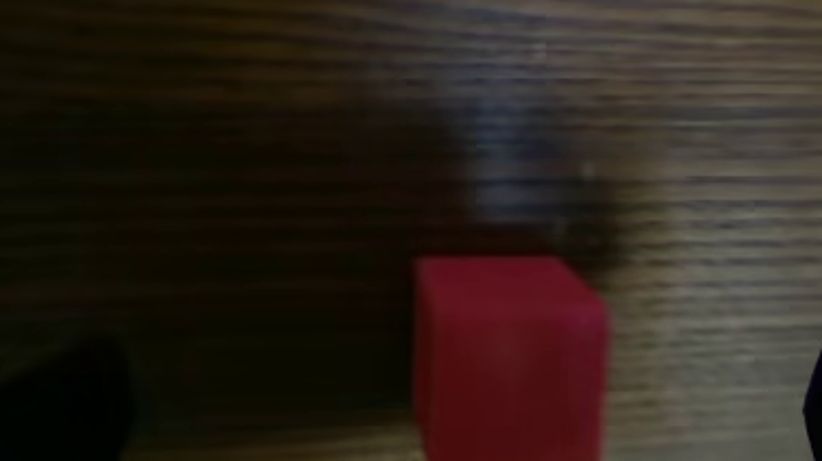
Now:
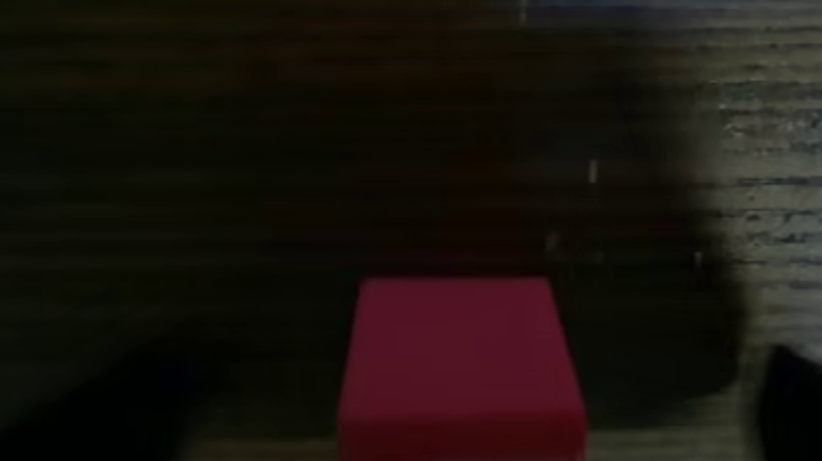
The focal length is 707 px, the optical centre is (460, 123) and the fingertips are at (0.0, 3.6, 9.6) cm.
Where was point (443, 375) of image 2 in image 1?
[501, 294]
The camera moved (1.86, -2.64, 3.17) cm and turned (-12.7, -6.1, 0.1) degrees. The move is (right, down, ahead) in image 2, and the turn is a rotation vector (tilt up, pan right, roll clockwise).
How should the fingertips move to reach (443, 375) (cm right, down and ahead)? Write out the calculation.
In image 1: (501, 294)
Lens distortion: small
Corrected for the turn = (501, 294) rotated by (12.7, 6.1, -0.1) degrees = (576, 135)
Shift in y = 135 − 375 = -240 px
Pixels from centre = 135 − 123 = 12 px
Depth = (focal length × move down − pixels from centre × move ahead) / shift = (707 × (-2.64) − 12 × 3.17) / (-240) = (-1866.48 − 38.04) / (-240) = -1904.52 / (-240) = 7.9 cm
Right of the camera = (x − centre x) × depth / focal length = (443 − 460) × 7.9 / 707 = -0.2 cm
Down from the camera = (y − centre y) × depth / focal length = (375 − 123) × 7.9 / 707 = 2.8 cm
Offset = (right, down, depth) − fingertips = (-0.2, 2.8, 7.9) − (0.0, 3.6, 9.6) = (-0.2, -0.8, -1.7) cm
Would the fingertips close on that exact spot? maybe
